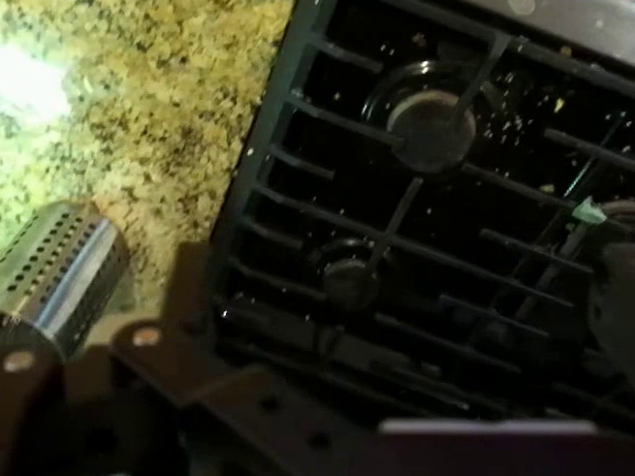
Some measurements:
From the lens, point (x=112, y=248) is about 77.0cm away.
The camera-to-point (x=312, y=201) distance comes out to 70.8cm.
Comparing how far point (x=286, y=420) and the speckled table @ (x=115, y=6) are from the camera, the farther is the speckled table @ (x=115, y=6).
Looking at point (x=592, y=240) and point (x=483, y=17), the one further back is point (x=592, y=240).
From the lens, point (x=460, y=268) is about 72.8cm away.
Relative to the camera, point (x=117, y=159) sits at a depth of 73.1cm.
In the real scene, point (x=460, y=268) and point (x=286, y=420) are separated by 65.5cm, point to point.
